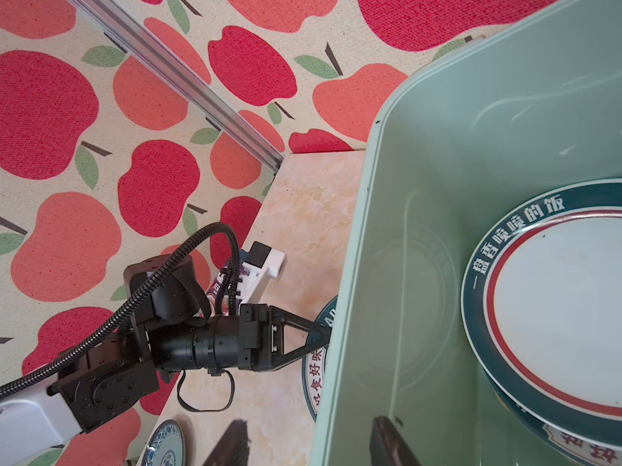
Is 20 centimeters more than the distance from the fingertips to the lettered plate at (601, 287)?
No
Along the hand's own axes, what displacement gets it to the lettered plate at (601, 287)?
Right by 22.6 centimeters, down by 3.5 centimeters, forward by 13.6 centimeters
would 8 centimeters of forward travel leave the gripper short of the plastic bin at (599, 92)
Yes
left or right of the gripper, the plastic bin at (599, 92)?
right
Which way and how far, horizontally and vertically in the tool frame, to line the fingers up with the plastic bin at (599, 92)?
Right by 17.8 centimeters, up by 9.0 centimeters
